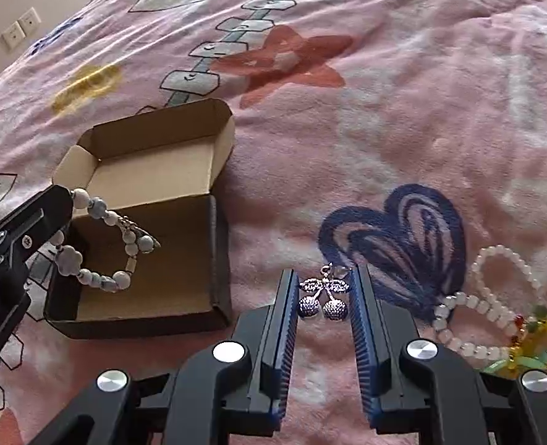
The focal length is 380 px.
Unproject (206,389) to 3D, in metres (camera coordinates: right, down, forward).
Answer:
(-0.014, 0.032, 0.068)

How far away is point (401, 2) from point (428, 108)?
0.230 metres

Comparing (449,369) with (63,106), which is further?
(63,106)

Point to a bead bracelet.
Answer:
[112,251]

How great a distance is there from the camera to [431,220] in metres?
0.291

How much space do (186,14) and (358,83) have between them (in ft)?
1.086

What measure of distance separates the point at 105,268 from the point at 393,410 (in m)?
0.320

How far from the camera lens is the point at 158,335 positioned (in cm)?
29.1

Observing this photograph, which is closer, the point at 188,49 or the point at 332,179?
the point at 332,179

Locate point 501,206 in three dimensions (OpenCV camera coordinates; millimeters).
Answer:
(192, -10, 281)

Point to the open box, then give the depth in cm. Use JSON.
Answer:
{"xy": [176, 269], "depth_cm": 31.7}

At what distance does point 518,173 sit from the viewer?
11.38 inches

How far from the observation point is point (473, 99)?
34.4cm

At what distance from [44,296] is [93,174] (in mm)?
137

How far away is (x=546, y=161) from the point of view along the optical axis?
28.6 cm

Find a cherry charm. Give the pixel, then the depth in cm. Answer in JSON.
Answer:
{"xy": [325, 301], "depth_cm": 12.0}

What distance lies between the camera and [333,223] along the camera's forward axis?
30.9 centimetres

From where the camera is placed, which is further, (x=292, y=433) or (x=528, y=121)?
(x=528, y=121)

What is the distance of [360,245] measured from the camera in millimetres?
296

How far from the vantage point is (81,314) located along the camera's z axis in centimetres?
30.7
